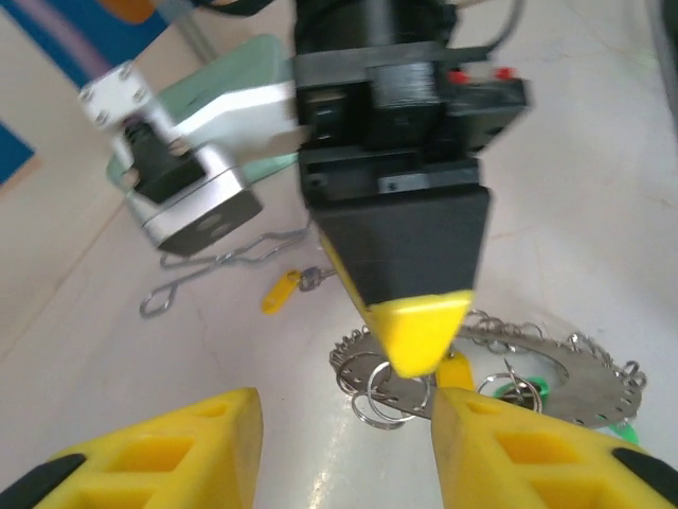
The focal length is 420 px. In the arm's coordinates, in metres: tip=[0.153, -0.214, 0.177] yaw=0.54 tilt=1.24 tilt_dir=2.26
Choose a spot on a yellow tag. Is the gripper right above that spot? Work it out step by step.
Yellow tag: pixel (277, 297)
Where the gripper would land: below the picture
Offset right in the picture ≈ -0.141 m
Offset up in the picture ≈ 0.192 m
Picture right, in the arm's axes = (cos(yaw), sin(yaw)) = (cos(0.54), sin(0.54)) = (0.858, 0.514)
Picture up, in the arm's axes = (-sin(yaw), cos(yaw)) = (-0.514, 0.858)
Move = offset right * picture right + offset up * picture up = -0.141 * (0.858, 0.514) + 0.192 * (-0.514, 0.858) = (-0.220, 0.092) m
Target = tip + move = (0.153, -0.214) + (-0.220, 0.092) = (-0.067, -0.122) m
Distance to move = sqrt((-0.220)^2 + 0.092^2) = 0.238 m
Lined up (within 0.02 m)? 0.238 >= 0.02, so no
